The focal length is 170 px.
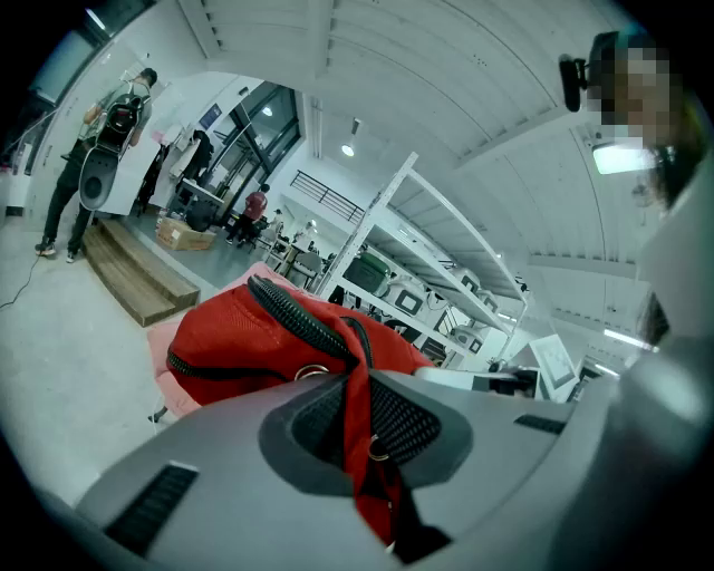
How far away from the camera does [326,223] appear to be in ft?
19.855

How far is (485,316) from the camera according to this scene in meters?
1.364

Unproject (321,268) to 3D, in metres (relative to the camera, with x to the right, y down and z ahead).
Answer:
(-0.613, -0.304, 2.757)

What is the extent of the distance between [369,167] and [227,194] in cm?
470.2

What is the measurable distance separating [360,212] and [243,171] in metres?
4.240

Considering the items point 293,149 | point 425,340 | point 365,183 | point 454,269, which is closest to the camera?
point 454,269

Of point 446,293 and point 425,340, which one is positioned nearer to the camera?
point 446,293

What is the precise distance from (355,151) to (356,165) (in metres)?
0.772

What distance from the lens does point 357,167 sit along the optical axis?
18.445ft

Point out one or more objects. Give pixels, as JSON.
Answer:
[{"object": "backpack", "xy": [245, 340]}, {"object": "red strap", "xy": [359, 424]}]

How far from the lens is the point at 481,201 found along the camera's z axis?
1832mm

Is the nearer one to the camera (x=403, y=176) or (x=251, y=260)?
(x=403, y=176)

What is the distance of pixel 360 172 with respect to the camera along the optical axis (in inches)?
227.90

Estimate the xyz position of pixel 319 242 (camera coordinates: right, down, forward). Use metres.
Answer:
(-1.457, -1.646, 6.091)

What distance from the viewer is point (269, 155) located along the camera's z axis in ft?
13.629

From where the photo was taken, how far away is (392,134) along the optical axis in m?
3.391

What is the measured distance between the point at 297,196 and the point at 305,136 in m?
2.254

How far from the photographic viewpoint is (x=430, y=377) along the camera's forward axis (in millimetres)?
140
